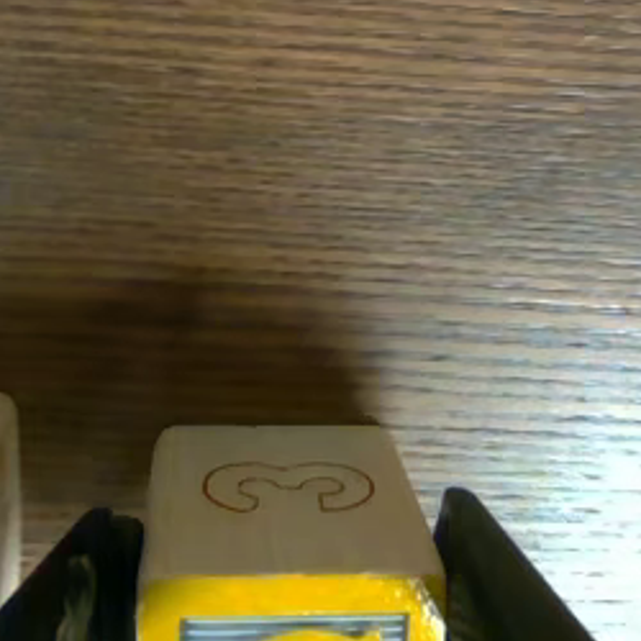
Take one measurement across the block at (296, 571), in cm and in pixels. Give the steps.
Actual size ≈ 2.7 cm
Edges: (142, 571), (442, 571)
Size in the image = 442 - 142 = 300 px
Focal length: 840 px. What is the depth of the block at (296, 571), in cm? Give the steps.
Depth = focal length * actual size / size in the image = 840 * 2.7 / 300 = 7.6 cm
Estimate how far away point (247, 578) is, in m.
0.074
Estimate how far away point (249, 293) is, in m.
0.102
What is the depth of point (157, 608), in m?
0.074
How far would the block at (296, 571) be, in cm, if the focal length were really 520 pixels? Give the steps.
Depth = focal length * actual size / size in the image = 520 * 2.7 / 300 = 4.7 cm
